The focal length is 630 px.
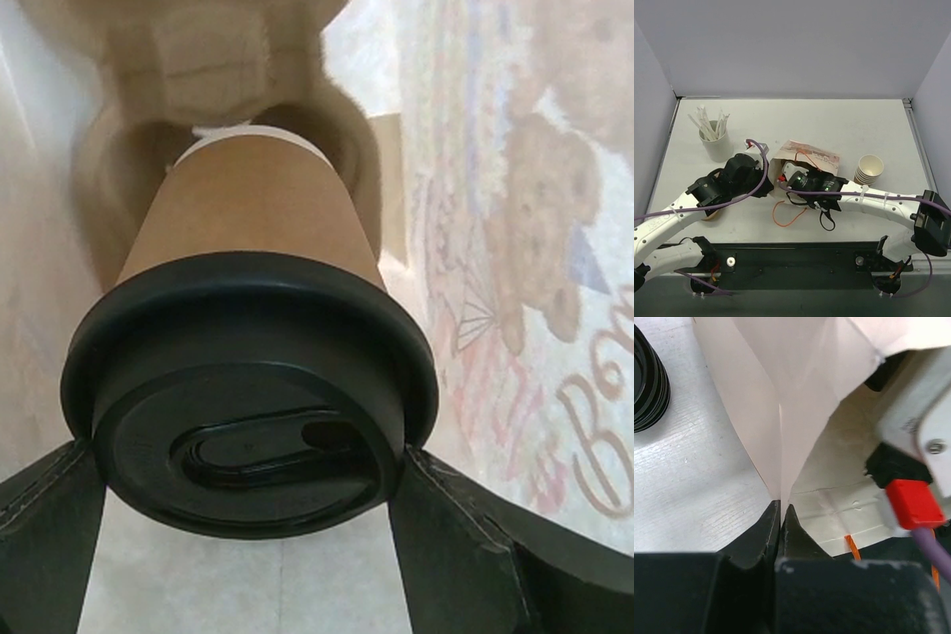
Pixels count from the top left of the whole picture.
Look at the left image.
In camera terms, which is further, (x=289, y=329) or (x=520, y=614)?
(x=289, y=329)

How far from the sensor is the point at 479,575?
0.08 metres

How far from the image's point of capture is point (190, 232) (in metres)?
0.14

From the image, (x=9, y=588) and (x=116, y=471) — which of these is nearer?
(x=9, y=588)

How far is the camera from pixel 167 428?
0.434ft

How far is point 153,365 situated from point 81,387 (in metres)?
0.03

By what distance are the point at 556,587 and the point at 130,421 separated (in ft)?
0.30

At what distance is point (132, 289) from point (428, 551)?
75 mm

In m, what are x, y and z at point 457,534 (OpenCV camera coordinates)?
(0.020, 0.031, 0.090)

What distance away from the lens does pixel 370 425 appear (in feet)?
0.41

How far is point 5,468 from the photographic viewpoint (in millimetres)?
237

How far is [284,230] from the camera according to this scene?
140 mm

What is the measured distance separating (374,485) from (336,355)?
39mm

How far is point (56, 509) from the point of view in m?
0.10

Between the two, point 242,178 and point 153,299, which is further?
point 242,178

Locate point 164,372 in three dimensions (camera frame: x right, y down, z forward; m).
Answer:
(-0.030, 0.011, 0.119)

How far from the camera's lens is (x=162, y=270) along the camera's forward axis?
0.13 meters
